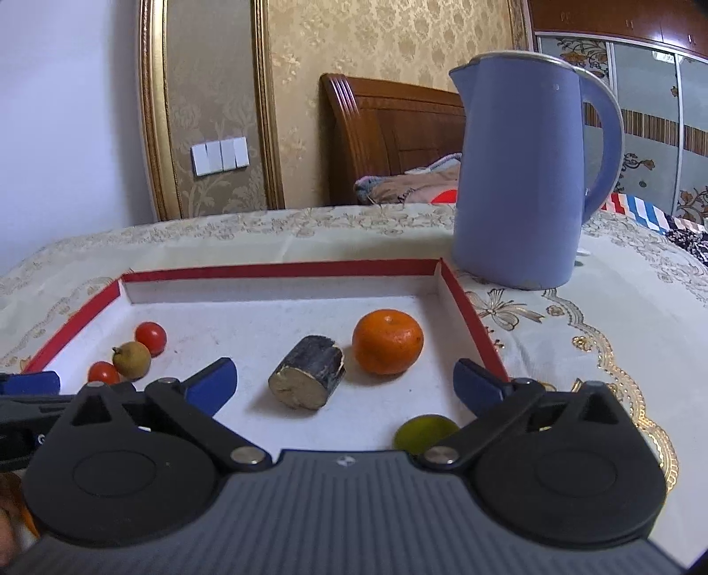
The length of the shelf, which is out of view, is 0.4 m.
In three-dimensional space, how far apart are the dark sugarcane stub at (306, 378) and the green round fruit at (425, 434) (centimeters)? The distance is about 6.7 cm.
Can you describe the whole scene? A gripper with blue pads on its fingers faces a shallow tray on a table with a patterned light cloth. Small round fruits and a short dark stub lie in the tray, and a tall jug stands next to it. Behind the table are a wooden headboard, patterned wallpaper and a cabinet with sliding doors.
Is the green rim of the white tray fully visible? The tray's rim is red, not green, and part of it is hidden.
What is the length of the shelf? 0.4 m
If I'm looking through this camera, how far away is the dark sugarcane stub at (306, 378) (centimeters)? 16.5 cm from the camera.
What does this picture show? A black gripper in front of a white tray holding fruit and a dark cut stub, with a blue jug beside it on a table.
